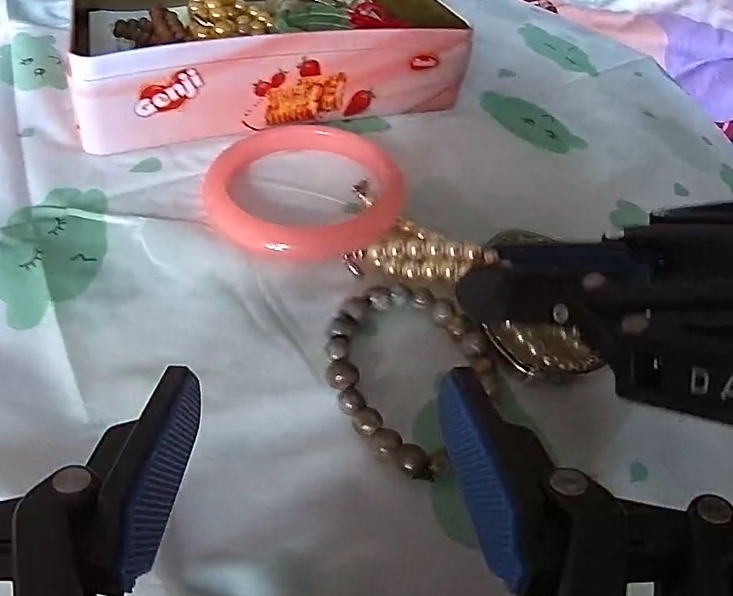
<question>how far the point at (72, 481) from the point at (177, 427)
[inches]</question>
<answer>1.1</answer>
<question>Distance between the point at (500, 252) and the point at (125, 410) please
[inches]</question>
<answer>4.9</answer>
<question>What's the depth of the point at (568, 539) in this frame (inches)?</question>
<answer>2.7</answer>
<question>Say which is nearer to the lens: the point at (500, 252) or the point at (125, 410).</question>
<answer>point at (125, 410)</answer>
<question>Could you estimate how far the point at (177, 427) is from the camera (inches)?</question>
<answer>3.9</answer>
